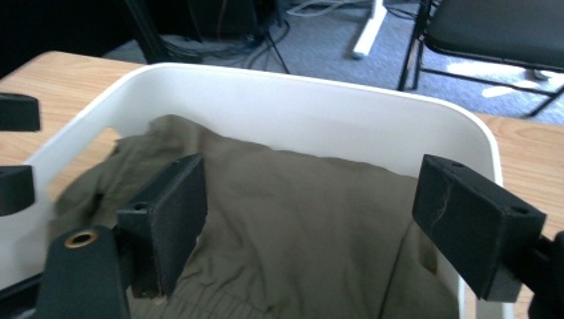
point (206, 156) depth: 26.2 centimetres
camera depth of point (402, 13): 160.3 centimetres
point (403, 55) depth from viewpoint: 136.2 centimetres
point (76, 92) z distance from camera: 41.9 centimetres
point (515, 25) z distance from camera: 65.8 centimetres
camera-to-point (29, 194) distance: 13.5 centimetres
